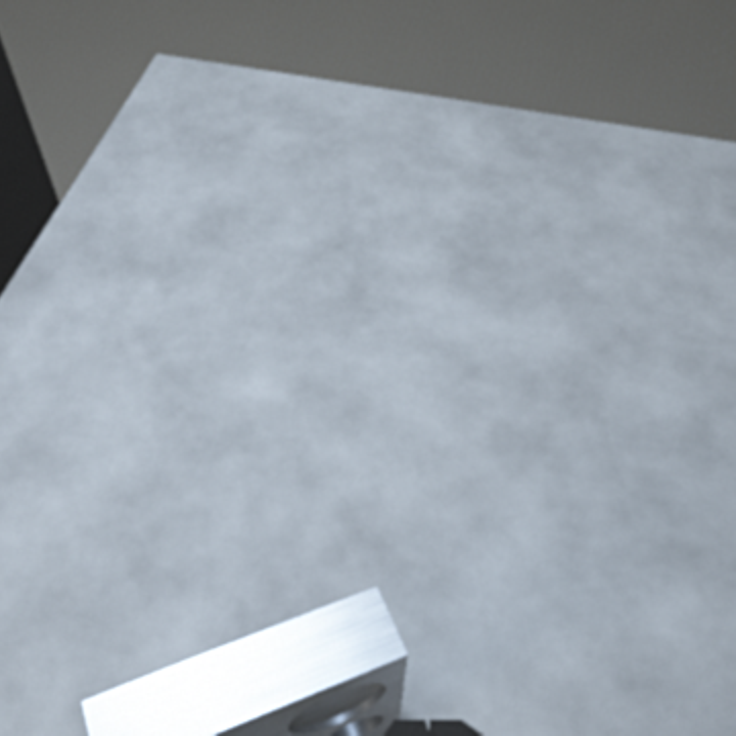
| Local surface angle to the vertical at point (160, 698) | 90 degrees |
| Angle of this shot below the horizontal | 54 degrees |
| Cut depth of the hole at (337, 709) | 0.4 centimeters |
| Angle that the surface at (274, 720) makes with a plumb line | 1 degree |
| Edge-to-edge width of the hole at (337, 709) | 5.2 centimeters |
